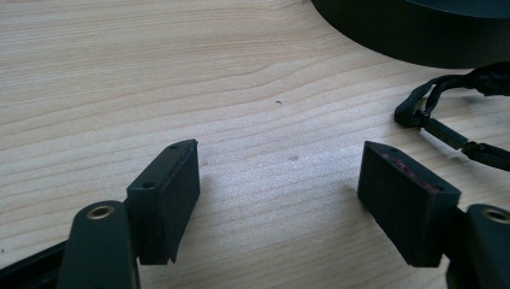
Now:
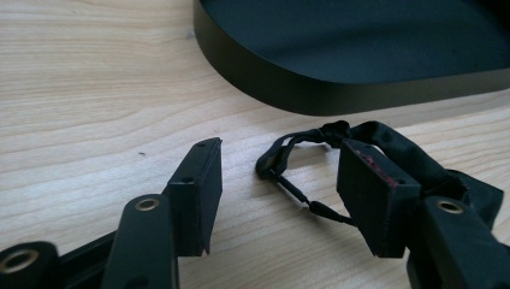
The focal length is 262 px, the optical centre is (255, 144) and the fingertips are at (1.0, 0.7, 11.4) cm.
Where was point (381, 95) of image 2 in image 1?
out of view
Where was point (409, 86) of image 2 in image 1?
out of view
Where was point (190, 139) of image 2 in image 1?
[322, 90]
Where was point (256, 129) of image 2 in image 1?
[388, 81]
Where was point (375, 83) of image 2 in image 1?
out of view
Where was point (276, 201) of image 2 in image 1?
[420, 150]
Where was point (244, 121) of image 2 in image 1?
[373, 74]
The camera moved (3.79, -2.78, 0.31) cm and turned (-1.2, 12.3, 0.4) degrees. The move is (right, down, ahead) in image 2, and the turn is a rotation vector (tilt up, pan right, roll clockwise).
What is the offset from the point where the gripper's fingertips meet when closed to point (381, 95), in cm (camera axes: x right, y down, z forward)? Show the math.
Match in image 1: out of view, so can't triangulate
Estimated depth ≈ 15.0 cm
Right of the camera = (x - centre x) · depth / focal length = (381 - 255) · 15.0 / 262 = 7.2 cm
Down from the camera = (y - centre y) · depth / focal length = (95 - 144) · 15.0 / 262 = -2.8 cm
Offset = (right, down, depth) - fingertips = (7.2, -2.8, 15.0) - (1.0, 0.7, 11.4) = (6.2, -3.5, 3.6) cm
Is that point where the fingertips would close? no
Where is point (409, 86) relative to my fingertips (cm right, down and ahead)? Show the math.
Match in image 1: out of view, so can't triangulate
Estimated depth ≈ 14.8 cm
Right of the camera ≈ 8.8 cm
Down from the camera ≈ -3.4 cm
Offset = (right, down, depth) - fingertips = (8.8, -3.4, 14.8) - (1.0, 0.7, 11.4) = (7.8, -4.1, 3.4) cm
Is that point where the fingertips would close? no
